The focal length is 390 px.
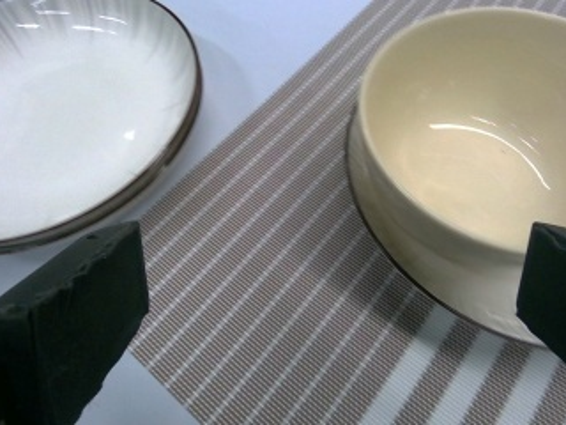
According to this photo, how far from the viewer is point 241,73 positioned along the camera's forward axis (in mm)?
263

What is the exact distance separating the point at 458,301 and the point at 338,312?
55mm

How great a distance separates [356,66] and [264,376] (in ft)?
0.661

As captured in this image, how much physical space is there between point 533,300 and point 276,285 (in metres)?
0.130

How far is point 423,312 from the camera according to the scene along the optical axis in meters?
0.183

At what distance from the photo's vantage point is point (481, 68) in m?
0.189

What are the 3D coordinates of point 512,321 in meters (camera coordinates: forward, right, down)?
(0.162, 0.099, 0.047)

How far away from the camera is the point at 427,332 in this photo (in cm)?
17.9

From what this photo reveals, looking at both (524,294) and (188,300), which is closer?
(524,294)

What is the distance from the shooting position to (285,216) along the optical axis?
0.692 ft

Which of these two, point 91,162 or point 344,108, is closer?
point 91,162

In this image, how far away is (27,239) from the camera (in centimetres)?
17.3

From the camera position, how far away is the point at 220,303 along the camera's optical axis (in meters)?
0.192

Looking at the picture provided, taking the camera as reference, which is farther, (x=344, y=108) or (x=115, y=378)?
(x=344, y=108)

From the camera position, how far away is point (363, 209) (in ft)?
0.572

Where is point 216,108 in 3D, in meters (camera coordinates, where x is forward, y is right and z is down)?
(0.250, -0.042, -0.067)

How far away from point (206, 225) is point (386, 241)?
98mm

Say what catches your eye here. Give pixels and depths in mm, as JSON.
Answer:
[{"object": "bowl", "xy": [506, 133], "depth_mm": 203}, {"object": "plate", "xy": [46, 114], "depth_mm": 241}]
